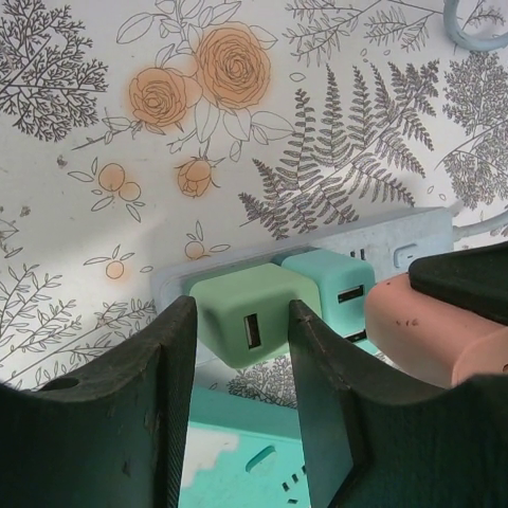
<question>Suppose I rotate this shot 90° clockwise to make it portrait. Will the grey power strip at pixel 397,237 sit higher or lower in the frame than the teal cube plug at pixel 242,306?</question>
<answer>lower</answer>
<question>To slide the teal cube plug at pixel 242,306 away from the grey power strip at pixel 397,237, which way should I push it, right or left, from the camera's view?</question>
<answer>left</answer>
